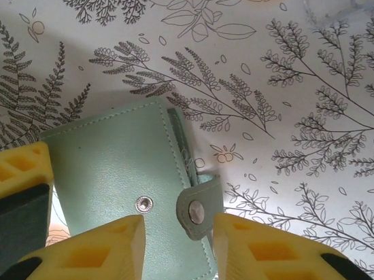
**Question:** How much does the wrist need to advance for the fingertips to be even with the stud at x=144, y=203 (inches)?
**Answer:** 1.5

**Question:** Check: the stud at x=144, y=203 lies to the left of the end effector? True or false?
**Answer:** true

